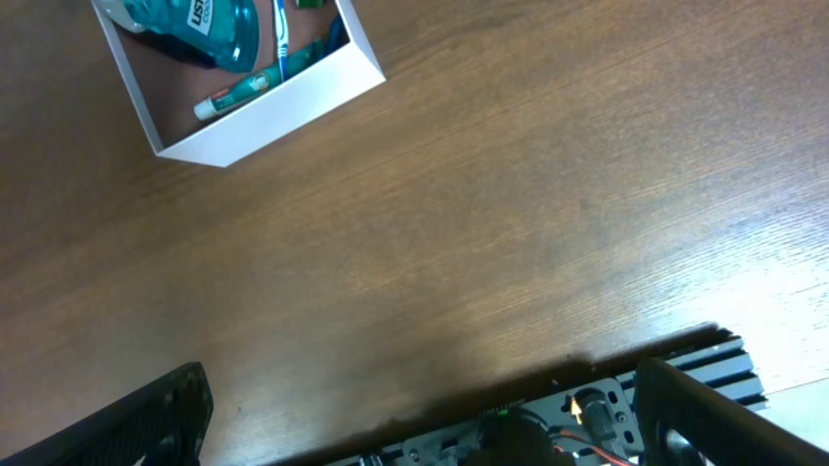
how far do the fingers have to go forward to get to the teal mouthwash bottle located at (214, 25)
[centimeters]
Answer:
Roughly 32.7cm.
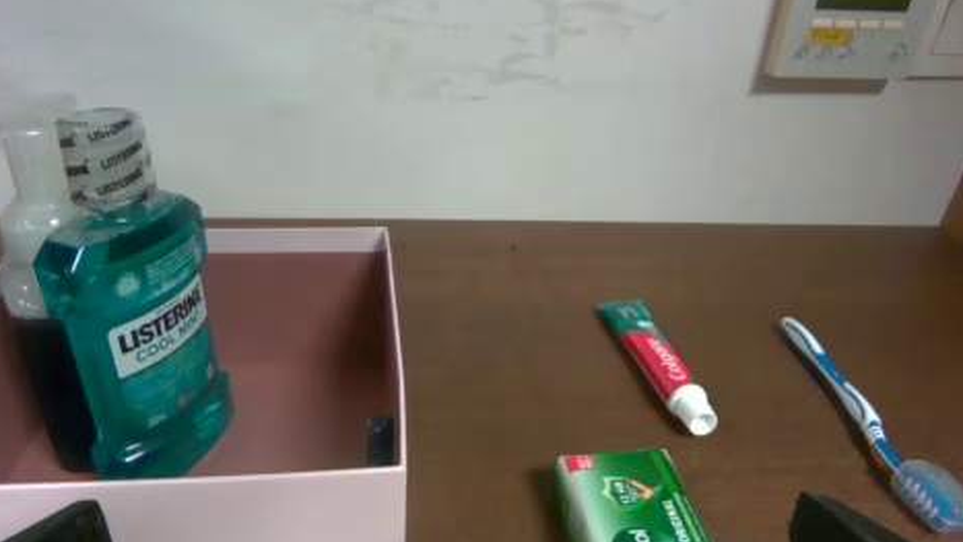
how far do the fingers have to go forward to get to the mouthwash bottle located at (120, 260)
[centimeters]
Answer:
Roughly 17.1cm.
